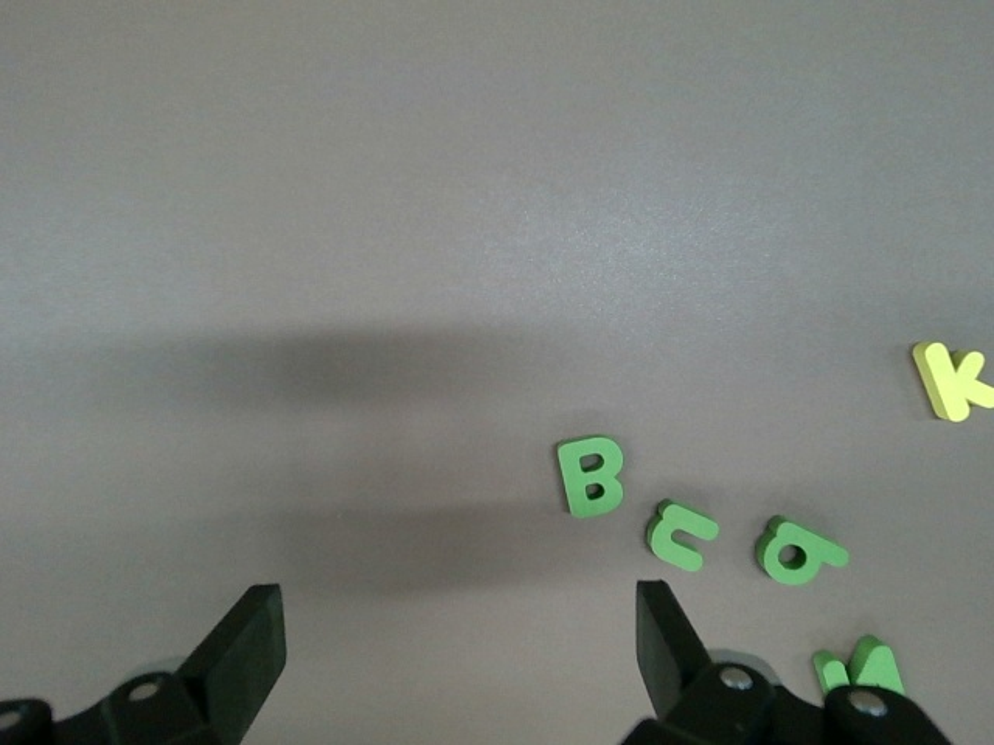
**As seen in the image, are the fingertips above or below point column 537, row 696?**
In the image, the fingertips are above point column 537, row 696.

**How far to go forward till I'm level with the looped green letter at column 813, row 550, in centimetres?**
7.4 cm.

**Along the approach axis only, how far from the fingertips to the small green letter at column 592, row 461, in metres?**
Around 0.082 m forward.

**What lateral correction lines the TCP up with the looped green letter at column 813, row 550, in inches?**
Best guess: 5.4 in to the right.

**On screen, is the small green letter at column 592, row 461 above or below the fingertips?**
The small green letter at column 592, row 461 appears above the fingertips in the photo.

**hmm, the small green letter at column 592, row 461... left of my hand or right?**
Right, no doubt.

